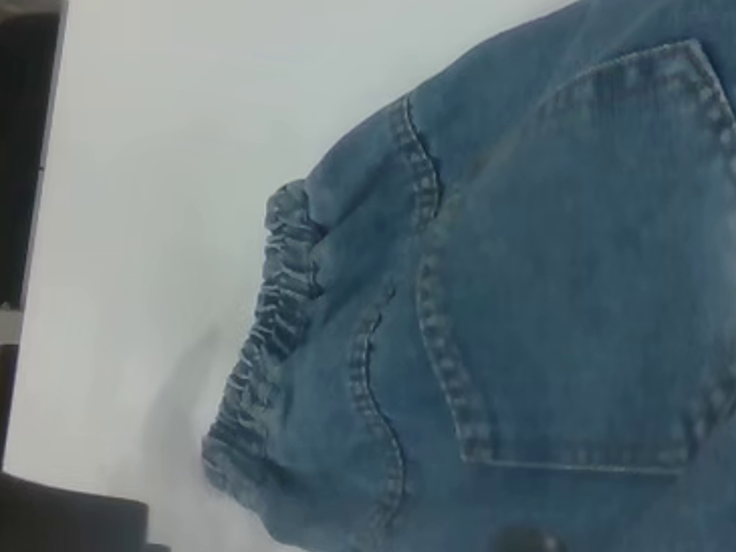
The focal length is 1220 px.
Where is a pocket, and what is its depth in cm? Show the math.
Position in the image: (601, 279)
Edges: (539, 107), (665, 471)
Size in the image = sqrt((665 - 539)^2 + (471 - 107)^2) = 385 px
Physical size ≈ 12.2 cm
Depth = focal length * physical size / size in the image = 1220 * 12.2 / 385 = 38.7 cm
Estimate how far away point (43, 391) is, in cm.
79.5
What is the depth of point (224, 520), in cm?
58.6
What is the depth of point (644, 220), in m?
0.364
